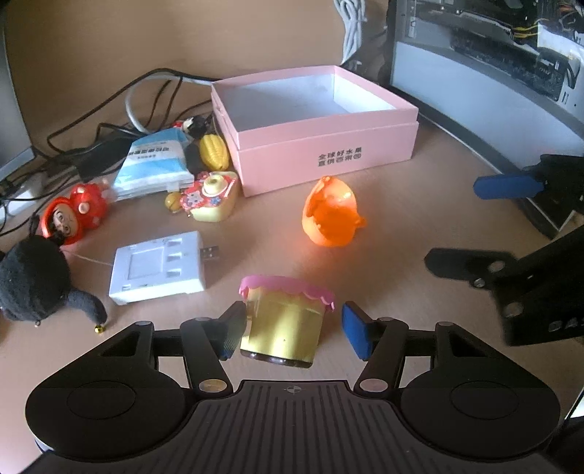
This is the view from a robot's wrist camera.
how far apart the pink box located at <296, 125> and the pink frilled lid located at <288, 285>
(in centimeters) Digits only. 14.7
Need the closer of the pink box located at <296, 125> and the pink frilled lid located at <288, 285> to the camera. pink frilled lid
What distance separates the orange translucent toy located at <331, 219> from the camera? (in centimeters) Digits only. 20.6
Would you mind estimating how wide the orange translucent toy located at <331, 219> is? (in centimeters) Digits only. 4.6
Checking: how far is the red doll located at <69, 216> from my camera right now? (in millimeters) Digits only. 202
